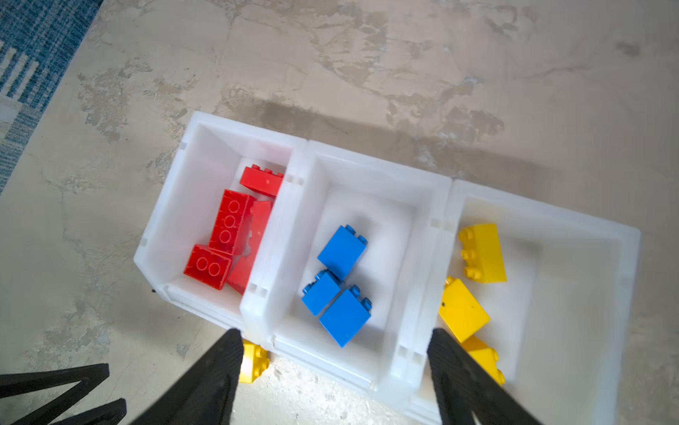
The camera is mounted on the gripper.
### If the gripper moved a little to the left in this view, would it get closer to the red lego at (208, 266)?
yes

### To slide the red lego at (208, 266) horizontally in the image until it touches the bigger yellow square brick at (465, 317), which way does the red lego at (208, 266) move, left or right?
right

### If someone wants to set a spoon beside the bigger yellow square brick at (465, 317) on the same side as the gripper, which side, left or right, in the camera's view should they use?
left

